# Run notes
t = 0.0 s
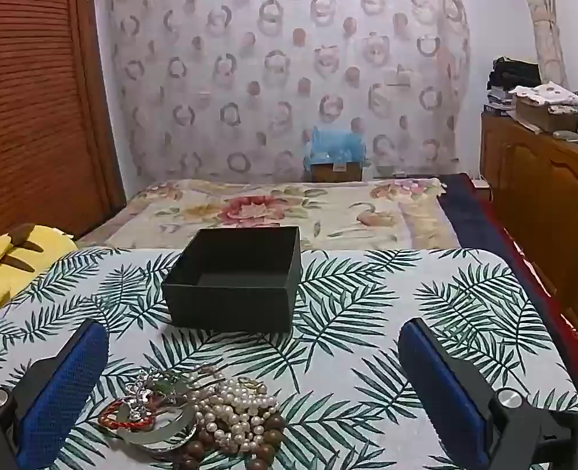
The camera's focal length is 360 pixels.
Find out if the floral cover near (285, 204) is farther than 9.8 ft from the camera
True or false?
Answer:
False
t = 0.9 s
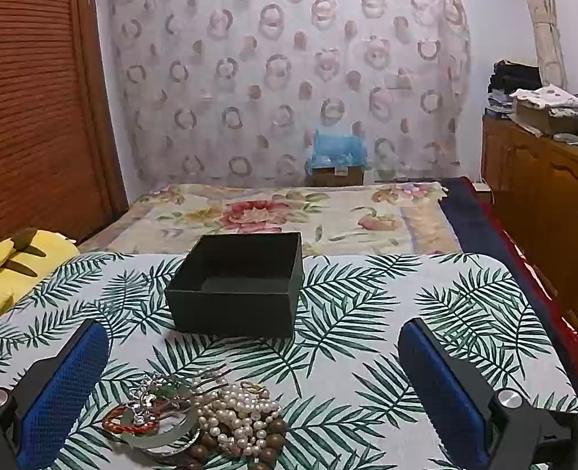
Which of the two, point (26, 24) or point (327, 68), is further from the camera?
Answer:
point (327, 68)
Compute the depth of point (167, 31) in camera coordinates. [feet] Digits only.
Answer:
6.3
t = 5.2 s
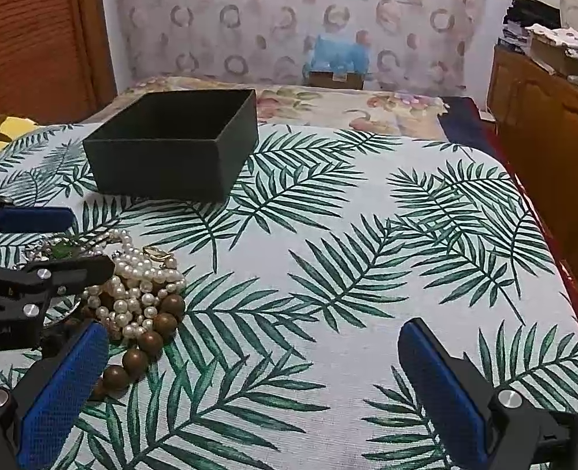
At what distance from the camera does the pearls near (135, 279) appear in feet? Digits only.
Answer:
0.6
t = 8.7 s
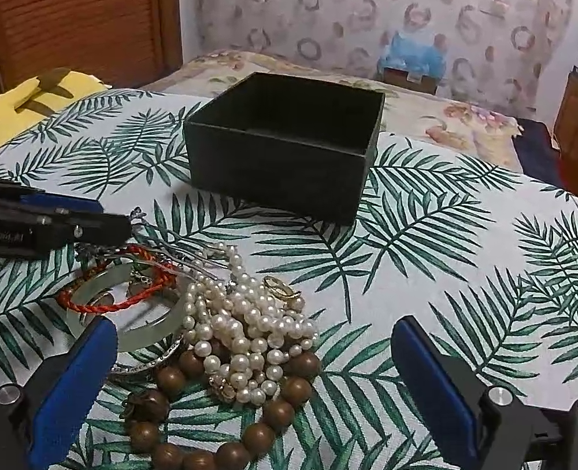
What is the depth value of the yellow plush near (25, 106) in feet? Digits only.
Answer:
1.8
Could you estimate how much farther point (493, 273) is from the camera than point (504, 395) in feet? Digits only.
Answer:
0.5
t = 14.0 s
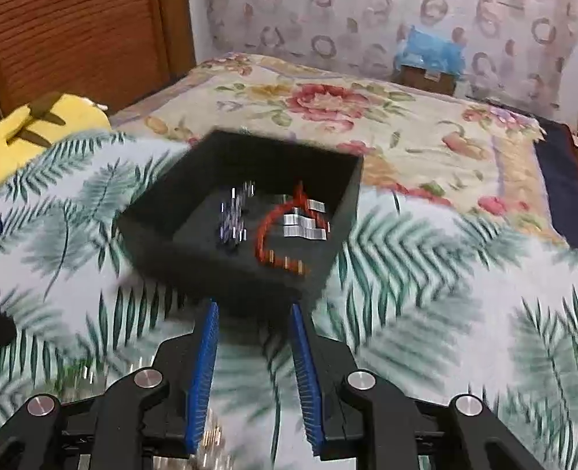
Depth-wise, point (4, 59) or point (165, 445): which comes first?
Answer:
point (165, 445)
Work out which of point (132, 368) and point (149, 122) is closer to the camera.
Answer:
point (132, 368)
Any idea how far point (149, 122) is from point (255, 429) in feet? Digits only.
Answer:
3.0
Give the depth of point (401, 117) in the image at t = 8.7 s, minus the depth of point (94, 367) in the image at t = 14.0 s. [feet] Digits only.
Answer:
3.0
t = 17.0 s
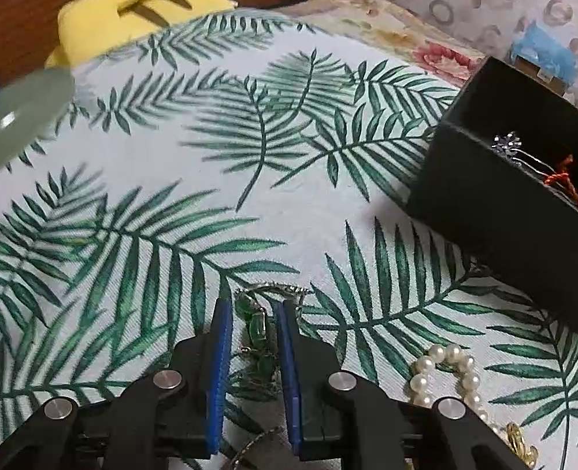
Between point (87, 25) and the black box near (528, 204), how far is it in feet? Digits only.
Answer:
1.9
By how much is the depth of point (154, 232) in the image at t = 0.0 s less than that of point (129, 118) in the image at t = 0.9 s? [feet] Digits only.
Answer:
3.3
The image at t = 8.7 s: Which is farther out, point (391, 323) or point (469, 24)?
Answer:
point (469, 24)
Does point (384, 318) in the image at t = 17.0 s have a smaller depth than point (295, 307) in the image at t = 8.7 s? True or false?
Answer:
True
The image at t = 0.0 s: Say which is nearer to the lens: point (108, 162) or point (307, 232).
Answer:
point (307, 232)
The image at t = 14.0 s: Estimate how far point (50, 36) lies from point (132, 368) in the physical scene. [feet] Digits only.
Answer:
3.3
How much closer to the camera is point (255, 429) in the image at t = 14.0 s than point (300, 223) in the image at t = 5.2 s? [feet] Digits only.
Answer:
0.3
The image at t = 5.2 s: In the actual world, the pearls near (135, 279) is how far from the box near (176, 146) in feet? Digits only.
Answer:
0.4
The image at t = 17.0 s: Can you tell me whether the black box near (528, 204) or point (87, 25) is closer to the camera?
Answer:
black box near (528, 204)
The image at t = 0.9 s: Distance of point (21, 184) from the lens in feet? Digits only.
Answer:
3.0
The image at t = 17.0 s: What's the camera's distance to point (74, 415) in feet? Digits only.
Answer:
0.2
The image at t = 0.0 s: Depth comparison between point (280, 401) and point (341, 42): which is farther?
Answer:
point (341, 42)
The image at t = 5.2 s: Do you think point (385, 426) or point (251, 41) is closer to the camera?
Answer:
point (385, 426)
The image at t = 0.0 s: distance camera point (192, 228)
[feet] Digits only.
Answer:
4.1
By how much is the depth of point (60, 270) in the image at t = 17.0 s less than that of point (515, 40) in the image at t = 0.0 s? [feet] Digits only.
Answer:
5.1
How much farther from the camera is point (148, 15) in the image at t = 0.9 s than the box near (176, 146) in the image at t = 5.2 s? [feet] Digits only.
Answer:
5.3
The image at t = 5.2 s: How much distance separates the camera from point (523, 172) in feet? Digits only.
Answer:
4.9
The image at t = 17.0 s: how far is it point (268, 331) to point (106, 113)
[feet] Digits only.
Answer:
0.6
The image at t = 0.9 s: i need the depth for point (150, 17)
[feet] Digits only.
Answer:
6.2
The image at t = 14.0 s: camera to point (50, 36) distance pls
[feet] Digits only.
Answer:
2.4
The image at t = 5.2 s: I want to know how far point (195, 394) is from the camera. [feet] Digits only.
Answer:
0.5
